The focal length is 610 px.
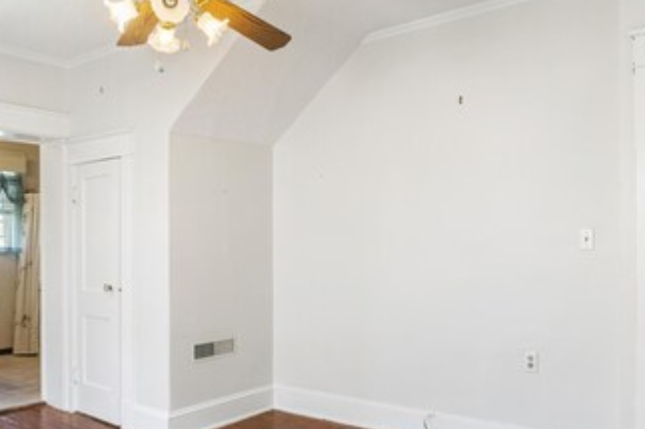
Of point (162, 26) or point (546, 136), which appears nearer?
point (162, 26)

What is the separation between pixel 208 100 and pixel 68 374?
7.84 ft

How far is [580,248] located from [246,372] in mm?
2484

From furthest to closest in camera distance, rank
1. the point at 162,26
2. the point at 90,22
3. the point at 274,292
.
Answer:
the point at 274,292, the point at 90,22, the point at 162,26

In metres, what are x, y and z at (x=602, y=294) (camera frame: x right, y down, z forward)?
(1.50, 0.43, 3.25)

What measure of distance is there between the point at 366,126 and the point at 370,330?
4.60ft

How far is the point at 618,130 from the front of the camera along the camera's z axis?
10.2 ft

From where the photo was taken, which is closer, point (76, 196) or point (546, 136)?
point (546, 136)

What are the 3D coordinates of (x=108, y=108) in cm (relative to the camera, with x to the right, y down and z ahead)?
(-154, -75, 448)

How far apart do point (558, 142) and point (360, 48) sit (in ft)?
5.07

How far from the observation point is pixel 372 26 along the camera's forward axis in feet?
13.4

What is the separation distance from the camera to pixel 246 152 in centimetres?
455

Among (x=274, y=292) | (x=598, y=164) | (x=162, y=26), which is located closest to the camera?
(x=162, y=26)

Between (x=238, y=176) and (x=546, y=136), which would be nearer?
(x=546, y=136)

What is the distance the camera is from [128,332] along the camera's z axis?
4186 millimetres

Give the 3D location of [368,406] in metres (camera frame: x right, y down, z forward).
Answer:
(0.32, 1.33, 4.14)

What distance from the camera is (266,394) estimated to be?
15.1ft

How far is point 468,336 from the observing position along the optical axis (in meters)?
3.73

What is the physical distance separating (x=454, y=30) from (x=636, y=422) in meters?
2.45

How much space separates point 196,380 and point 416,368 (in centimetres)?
148

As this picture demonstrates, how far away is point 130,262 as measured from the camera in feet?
13.8

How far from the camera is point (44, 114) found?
4660mm

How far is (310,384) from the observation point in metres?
4.48
